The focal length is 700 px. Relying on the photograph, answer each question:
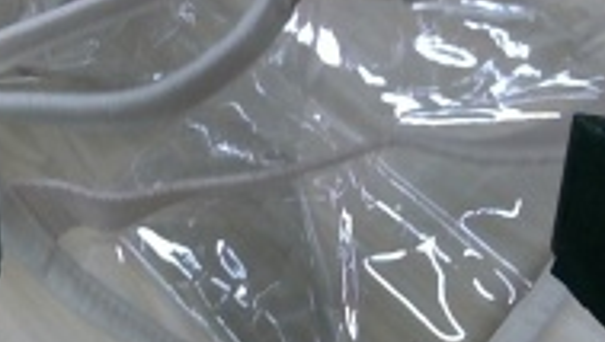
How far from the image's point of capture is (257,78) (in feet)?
0.992

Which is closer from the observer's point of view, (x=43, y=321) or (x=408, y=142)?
(x=43, y=321)

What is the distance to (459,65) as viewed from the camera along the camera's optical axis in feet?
0.992

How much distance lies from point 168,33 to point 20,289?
0.128 m

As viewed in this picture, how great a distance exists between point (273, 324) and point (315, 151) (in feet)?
0.232

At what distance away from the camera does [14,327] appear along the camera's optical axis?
0.875ft

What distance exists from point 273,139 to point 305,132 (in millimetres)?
14

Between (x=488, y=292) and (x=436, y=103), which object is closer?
(x=488, y=292)

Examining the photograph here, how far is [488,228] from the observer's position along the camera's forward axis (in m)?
0.277

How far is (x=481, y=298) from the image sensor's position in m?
0.267

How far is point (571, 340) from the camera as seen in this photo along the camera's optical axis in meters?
0.262

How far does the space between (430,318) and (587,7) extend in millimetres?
153

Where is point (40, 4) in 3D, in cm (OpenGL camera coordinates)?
(-12.8, 8.1, -32.1)

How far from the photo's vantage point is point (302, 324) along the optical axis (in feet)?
0.868

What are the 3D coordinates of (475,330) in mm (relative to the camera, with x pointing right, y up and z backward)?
(60, -56, -264)

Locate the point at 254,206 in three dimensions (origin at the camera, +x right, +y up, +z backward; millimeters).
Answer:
(-20, -14, -280)

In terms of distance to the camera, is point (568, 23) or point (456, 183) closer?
point (456, 183)

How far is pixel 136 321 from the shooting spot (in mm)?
267

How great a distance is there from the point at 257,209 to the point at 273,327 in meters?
0.046

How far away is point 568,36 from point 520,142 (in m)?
0.056

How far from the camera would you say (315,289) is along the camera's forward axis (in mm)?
269
